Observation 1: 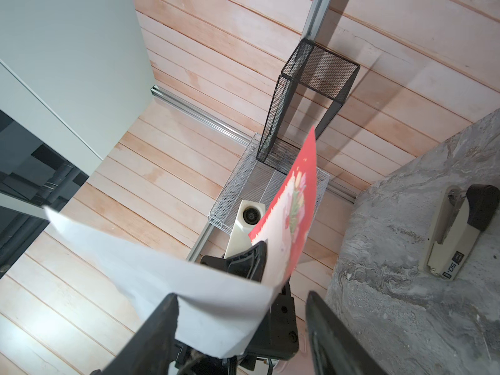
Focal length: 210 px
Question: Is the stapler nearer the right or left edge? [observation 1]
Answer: right

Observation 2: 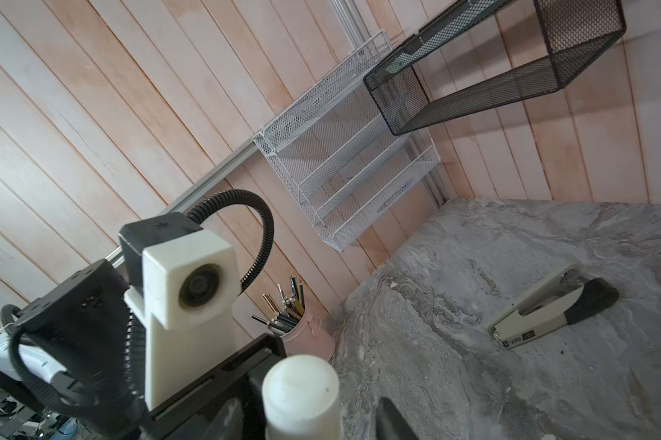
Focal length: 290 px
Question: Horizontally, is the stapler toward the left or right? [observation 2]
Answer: right

